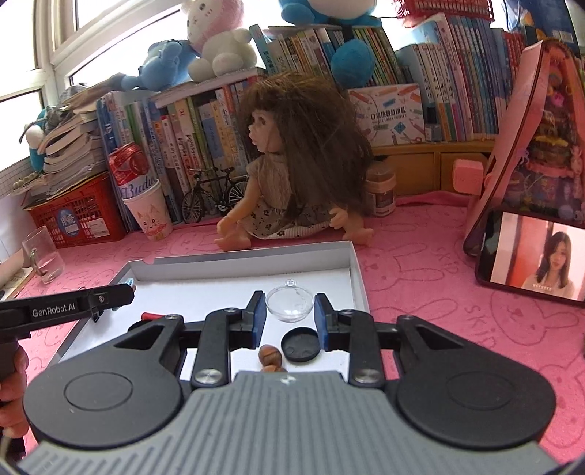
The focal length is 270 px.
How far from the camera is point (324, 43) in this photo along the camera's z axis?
37.8 cm

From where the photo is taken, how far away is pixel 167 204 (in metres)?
0.506

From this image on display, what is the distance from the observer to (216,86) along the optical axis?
15.95 inches

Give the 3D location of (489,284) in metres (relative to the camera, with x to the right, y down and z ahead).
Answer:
(0.202, 0.052, 0.219)

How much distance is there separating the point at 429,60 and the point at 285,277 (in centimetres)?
39.0

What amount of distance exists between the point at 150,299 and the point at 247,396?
12.05 inches

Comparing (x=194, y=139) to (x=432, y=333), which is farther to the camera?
(x=194, y=139)

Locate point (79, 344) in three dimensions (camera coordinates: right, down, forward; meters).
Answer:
(-0.234, 0.124, 0.219)

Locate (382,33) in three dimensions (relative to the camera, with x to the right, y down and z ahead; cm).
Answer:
(15.9, -34.2, 35.4)

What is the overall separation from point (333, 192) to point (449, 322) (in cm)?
19.4

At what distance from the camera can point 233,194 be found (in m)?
0.476

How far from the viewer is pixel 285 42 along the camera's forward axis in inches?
15.23

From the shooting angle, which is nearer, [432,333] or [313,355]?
[432,333]

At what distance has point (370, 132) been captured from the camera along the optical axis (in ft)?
1.273

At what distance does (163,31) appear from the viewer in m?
0.498

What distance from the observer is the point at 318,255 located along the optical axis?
0.293 meters

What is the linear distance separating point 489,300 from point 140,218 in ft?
1.700

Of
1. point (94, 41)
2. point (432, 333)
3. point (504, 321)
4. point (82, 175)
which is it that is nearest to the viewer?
point (432, 333)

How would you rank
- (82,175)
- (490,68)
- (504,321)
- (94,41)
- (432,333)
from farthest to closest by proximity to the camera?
1. (94,41)
2. (82,175)
3. (490,68)
4. (504,321)
5. (432,333)

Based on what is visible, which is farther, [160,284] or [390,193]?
[390,193]

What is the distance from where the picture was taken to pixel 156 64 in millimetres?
406

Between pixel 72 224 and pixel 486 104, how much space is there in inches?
36.41

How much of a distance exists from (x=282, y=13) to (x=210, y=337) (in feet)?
1.574
